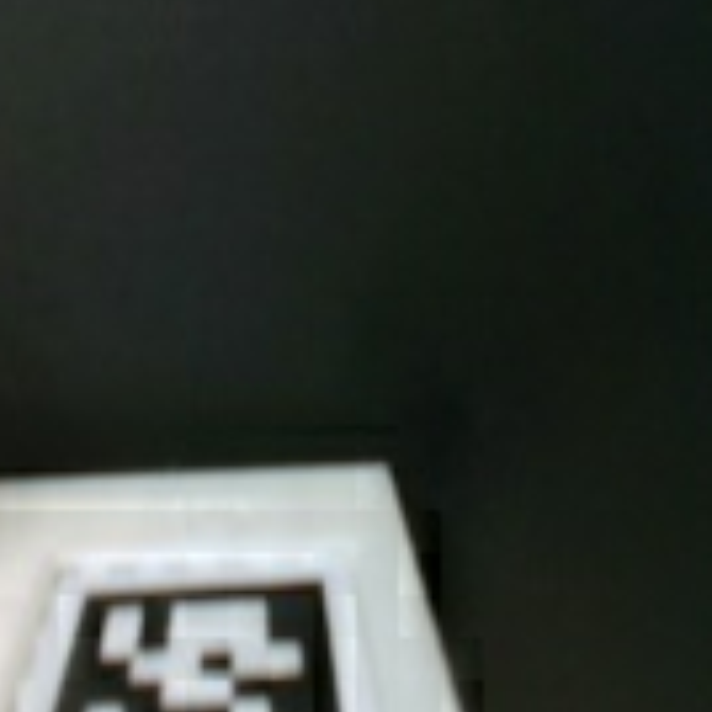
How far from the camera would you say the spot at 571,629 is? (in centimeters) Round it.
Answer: 10 centimeters
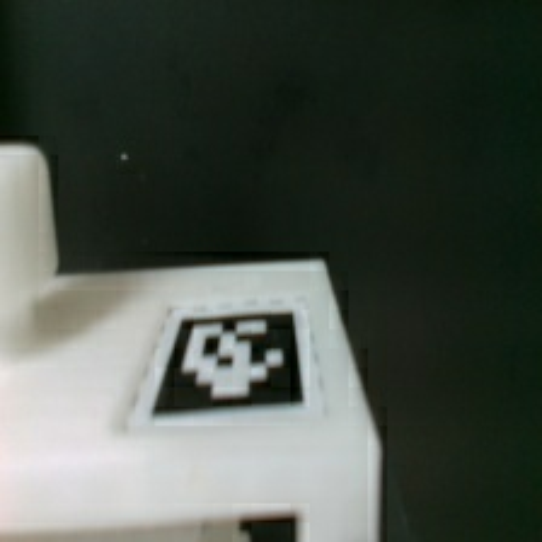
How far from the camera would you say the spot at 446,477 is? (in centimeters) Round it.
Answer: 14 centimeters
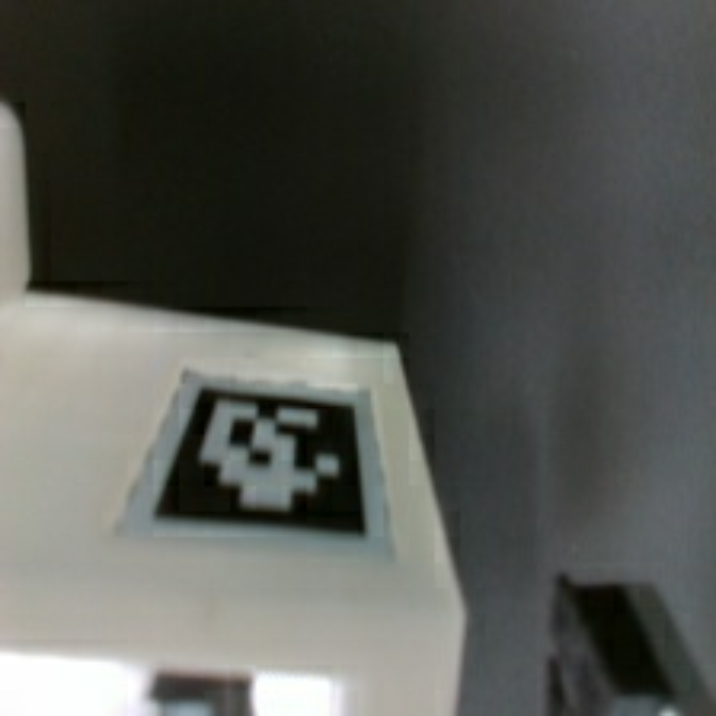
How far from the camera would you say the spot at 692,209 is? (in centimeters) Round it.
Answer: 8 centimeters
